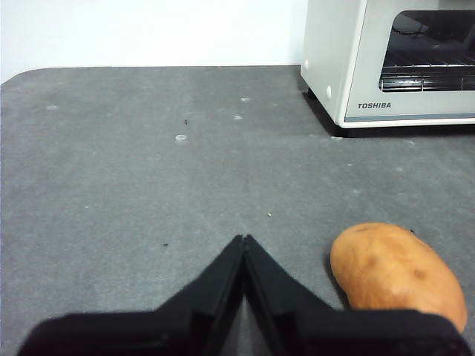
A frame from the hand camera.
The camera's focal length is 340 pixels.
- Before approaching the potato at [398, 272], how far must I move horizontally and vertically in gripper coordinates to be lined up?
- Right 8.8 cm, down 4.8 cm.
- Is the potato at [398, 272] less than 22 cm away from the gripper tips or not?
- Yes.
